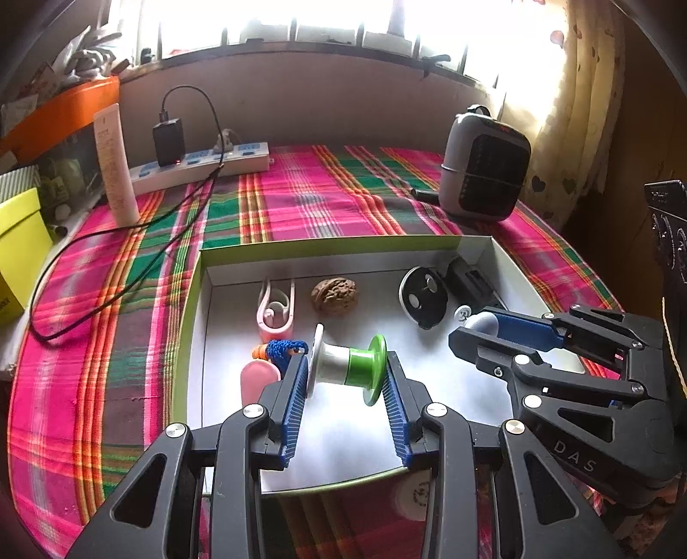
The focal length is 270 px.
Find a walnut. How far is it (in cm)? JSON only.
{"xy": [335, 296], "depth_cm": 15.7}
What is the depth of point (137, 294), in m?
0.17
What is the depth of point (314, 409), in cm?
13.2
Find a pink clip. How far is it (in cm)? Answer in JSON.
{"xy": [275, 307], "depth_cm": 15.8}
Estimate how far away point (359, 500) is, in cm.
10.1
